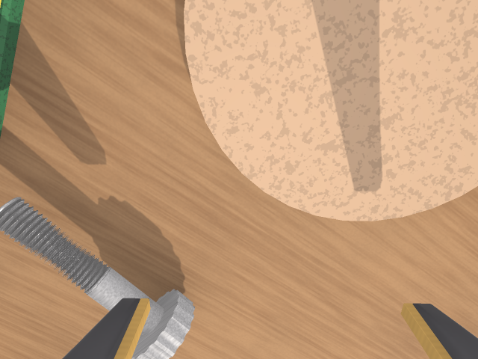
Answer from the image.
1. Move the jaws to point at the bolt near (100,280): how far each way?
2.0 inches to the left and 0.1 inches up to line up with the bolt near (100,280).
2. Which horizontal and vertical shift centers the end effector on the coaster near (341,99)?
Just 0.7 inches to the right and 2.1 inches up.
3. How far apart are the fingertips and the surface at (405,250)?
I estimate 2.1 inches.
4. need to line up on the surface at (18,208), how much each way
2.8 inches to the left and 1.0 inches up, then it's aligned.
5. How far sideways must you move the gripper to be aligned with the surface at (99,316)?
That's 2.5 inches to the left.
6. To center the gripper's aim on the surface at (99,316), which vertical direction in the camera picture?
Down, toward the surface at (99,316).
